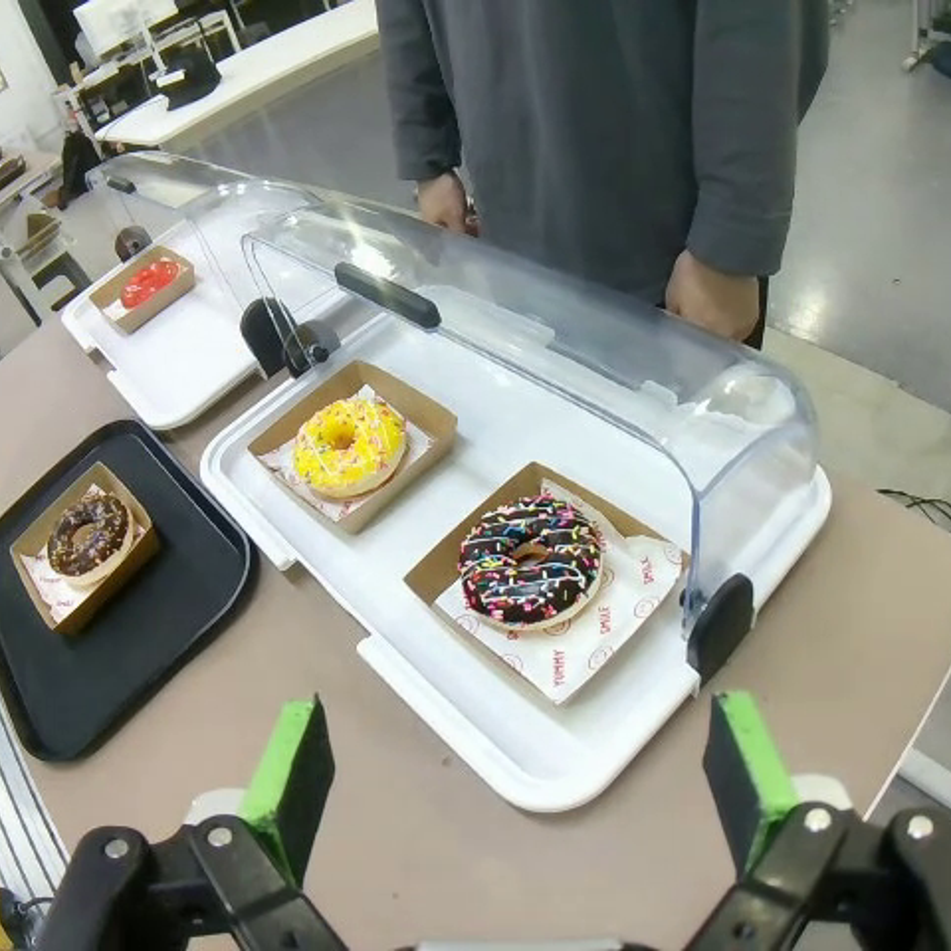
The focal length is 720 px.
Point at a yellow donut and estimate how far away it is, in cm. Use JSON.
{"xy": [351, 446], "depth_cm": 56.7}
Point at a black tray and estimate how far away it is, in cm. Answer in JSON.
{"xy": [68, 684], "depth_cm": 51.3}
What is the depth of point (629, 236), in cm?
63.6
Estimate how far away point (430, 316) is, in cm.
37.2
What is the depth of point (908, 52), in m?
2.863
